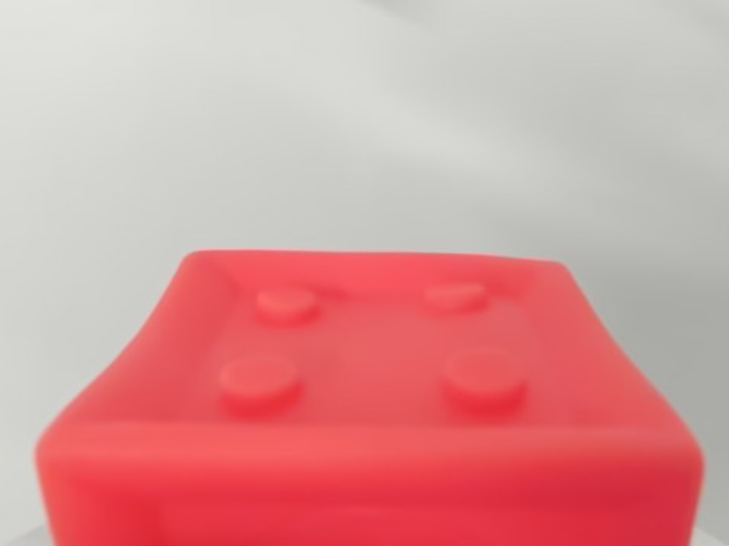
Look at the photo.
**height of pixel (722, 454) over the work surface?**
Its height is 0.0 centimeters.

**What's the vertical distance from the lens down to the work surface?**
The camera is at 23.4 centimeters.

